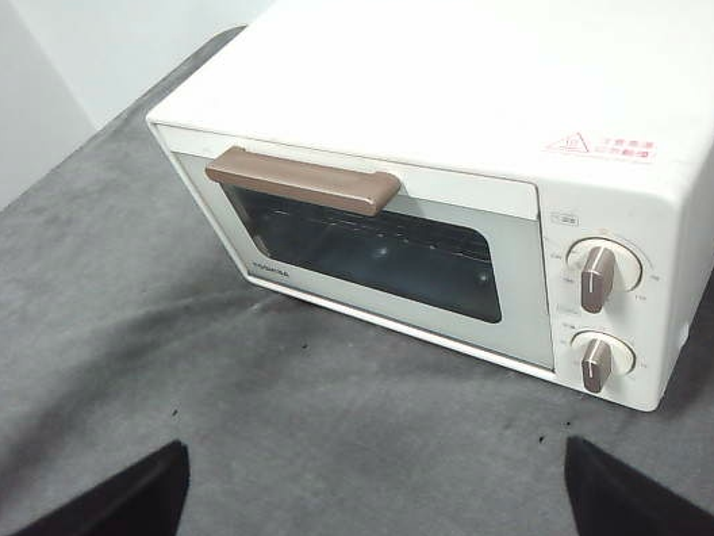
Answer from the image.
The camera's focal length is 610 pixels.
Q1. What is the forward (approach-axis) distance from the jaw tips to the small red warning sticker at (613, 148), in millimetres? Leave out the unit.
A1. 186

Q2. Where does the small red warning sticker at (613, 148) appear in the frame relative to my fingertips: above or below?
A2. above

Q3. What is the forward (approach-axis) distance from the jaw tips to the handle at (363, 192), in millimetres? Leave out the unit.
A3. 230

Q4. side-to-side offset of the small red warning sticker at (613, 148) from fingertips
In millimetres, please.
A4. right: 109

